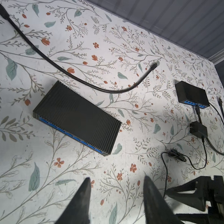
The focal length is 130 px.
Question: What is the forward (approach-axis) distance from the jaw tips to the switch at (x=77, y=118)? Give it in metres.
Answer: approx. 0.13m

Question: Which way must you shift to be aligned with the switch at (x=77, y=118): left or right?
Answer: left

